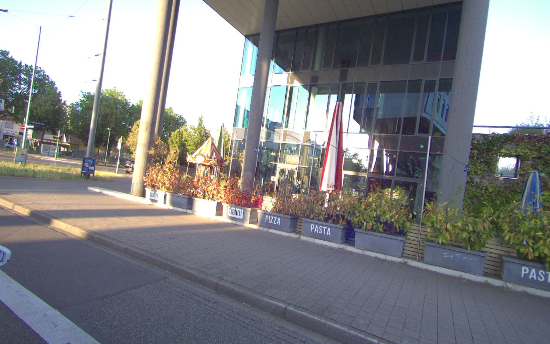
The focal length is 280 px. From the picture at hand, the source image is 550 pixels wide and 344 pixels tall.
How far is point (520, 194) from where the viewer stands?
50.7 ft

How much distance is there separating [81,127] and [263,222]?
61986mm

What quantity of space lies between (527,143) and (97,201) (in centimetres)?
2068

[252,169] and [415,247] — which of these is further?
[252,169]

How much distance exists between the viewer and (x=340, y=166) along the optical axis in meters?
10.6

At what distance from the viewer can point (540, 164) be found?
49.9 ft

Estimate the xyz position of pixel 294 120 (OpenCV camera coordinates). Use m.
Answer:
(1.08, -3.44, 17.11)

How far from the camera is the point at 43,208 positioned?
274 inches

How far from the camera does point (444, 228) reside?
5.42 meters

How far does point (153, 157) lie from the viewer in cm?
1203

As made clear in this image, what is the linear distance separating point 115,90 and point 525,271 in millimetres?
79555

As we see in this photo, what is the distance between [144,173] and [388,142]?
11493mm

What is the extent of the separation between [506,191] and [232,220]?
52.8 feet

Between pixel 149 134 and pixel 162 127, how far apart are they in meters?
2.51

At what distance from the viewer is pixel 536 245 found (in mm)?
4922

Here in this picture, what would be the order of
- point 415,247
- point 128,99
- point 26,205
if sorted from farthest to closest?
point 128,99 → point 26,205 → point 415,247

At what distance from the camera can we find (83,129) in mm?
55884

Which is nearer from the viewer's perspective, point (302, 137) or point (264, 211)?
point (264, 211)

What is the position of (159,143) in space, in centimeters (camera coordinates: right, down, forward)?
(-496, -146, 1197)

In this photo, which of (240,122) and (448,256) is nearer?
(448,256)

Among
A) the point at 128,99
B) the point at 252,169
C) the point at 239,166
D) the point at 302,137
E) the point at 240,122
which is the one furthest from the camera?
the point at 128,99

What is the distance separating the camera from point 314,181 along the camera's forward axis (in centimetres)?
2110

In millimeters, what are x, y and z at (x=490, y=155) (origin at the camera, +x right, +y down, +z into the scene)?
(12289, -1344, 16196)
